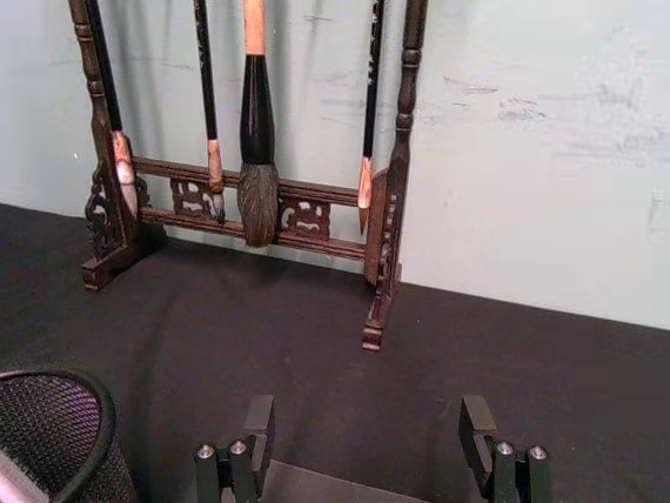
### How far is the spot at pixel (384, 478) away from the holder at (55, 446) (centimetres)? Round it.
17 cm

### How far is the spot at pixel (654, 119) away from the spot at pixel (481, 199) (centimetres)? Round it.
13 cm

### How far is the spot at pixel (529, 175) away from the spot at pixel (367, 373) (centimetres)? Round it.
19 cm

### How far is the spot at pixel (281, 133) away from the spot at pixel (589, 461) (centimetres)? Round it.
33 cm

